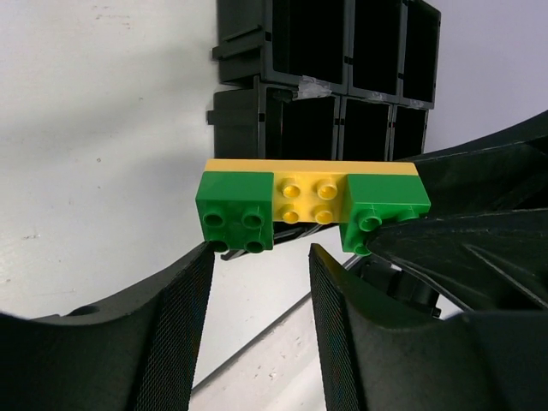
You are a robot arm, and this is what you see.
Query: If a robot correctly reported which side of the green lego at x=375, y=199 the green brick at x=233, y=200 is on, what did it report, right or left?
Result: Left
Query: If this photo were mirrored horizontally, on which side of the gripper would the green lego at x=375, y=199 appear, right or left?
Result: Left
